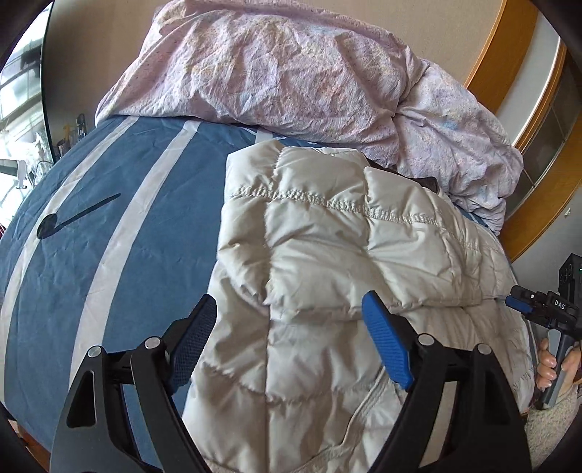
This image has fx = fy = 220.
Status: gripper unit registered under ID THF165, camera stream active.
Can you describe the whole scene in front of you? I see a puffy off-white garment spread out and partly folded over on a blue sheet with pale stripes. Crumpled, pale pinkish bedding is heaped behind it. Dark gripper fingers show at the bottom, and someone's hand is holding another dark gripper at the right edge.
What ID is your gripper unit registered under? My gripper unit is registered under ID THF165.
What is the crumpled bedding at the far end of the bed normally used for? It is normally used to cover someone and keep them warm while they sleep.
Identify whichever of the crumpled lilac duvet seen at (291, 72) and the blue striped bed seen at (108, 218) lies farther from the camera. The crumpled lilac duvet
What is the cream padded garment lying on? A blue striped bed.
